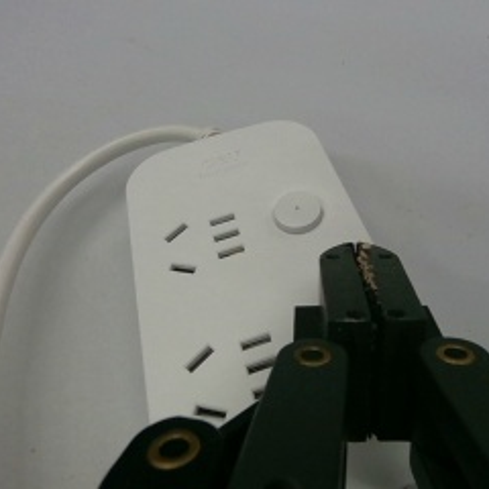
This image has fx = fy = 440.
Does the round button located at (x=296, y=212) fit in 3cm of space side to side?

yes

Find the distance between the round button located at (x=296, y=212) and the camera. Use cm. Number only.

13.1

